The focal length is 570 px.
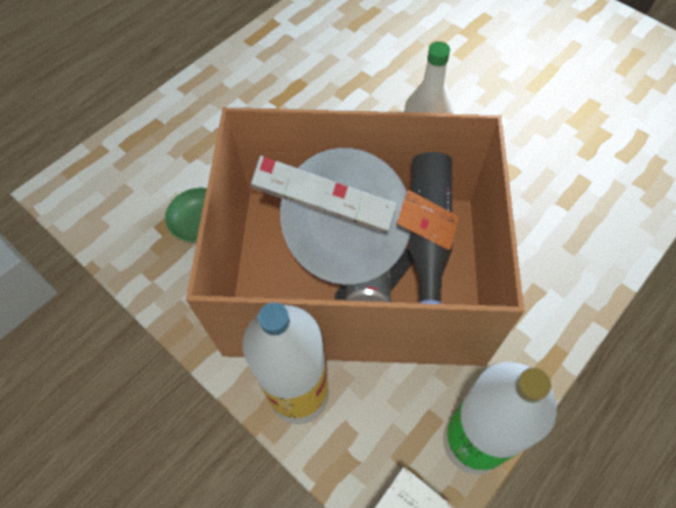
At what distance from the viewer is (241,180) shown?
0.939m

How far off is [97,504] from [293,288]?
1.168 metres

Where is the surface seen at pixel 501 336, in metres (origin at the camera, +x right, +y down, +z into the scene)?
(0.213, 0.107, 0.743)

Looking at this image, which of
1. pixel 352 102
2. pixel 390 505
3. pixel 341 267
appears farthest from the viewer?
pixel 352 102

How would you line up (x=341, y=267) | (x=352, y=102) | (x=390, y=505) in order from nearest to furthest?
(x=390, y=505)
(x=341, y=267)
(x=352, y=102)

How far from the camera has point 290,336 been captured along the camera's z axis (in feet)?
1.955

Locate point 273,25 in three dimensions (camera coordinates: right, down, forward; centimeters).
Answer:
(-13.8, -48.7, 121.4)

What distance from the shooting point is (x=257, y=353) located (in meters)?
0.612

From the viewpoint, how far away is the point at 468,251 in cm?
94.9

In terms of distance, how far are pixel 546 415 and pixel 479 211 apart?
0.412m

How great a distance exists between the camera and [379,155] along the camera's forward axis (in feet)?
2.932

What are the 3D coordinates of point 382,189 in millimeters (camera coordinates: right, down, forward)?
(66, -95, 841)

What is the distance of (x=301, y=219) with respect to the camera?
0.810 metres

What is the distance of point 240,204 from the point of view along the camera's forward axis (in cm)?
93.5

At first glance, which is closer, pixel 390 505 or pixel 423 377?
pixel 390 505

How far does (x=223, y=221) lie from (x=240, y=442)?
43.35 inches

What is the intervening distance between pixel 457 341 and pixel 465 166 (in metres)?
0.295

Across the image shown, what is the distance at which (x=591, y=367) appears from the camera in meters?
1.813

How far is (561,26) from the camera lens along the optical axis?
1.195 m

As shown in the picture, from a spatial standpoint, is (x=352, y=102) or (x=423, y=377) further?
(x=352, y=102)

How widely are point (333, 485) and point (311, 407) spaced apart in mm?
120

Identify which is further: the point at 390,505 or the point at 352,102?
the point at 352,102

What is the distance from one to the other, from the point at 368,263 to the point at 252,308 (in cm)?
20.3
